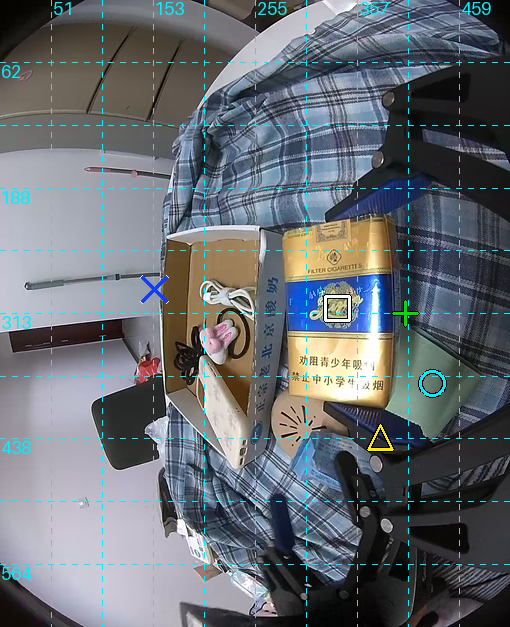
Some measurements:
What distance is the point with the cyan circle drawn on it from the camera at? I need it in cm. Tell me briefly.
Depth: 12 cm.
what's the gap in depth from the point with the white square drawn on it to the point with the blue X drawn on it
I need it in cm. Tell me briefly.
Depth difference is 123 cm.
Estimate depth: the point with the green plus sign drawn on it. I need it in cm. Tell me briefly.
That's 14 cm.
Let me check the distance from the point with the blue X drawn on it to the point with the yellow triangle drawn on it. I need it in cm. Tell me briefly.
Somewhere around 145 cm.
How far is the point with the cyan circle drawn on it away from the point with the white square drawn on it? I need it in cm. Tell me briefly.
Looks like 9 cm.
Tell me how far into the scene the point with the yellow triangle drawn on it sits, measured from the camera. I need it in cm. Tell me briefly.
I'd say 7 cm.
